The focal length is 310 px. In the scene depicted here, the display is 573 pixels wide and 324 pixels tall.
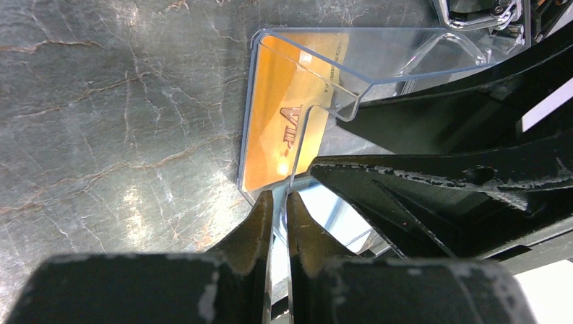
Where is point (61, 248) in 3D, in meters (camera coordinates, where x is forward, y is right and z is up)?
(0.132, -0.096, -0.037)

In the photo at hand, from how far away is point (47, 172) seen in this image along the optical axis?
4.40 inches

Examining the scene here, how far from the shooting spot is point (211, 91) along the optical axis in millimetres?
136

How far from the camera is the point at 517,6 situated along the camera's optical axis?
0.634ft

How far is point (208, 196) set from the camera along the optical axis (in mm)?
171

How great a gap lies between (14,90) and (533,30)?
0.975 ft

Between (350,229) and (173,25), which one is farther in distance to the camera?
(350,229)

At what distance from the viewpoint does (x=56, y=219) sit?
0.124 m

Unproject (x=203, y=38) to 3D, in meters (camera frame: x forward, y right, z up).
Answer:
(0.120, -0.032, 0.048)

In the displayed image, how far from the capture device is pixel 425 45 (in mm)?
223

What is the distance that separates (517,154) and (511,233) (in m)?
0.032

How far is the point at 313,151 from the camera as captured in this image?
20.6 cm

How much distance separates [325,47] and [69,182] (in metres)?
0.132

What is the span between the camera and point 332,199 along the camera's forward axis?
25.3 centimetres

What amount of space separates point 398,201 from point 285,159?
0.244 ft

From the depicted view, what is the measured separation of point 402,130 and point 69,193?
16.1cm

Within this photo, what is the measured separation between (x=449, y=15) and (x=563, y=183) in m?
0.151

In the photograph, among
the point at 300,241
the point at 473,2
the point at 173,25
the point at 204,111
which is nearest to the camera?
the point at 300,241

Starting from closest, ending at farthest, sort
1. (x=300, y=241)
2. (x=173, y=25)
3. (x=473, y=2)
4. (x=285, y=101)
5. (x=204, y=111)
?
(x=300, y=241) → (x=173, y=25) → (x=204, y=111) → (x=285, y=101) → (x=473, y=2)

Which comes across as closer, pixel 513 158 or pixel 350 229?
pixel 513 158

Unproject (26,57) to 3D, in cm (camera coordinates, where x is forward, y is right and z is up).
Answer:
(9.0, -7.6, 3.1)

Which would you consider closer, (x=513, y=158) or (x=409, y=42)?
(x=513, y=158)

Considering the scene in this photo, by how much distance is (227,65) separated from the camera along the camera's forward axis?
0.134 metres
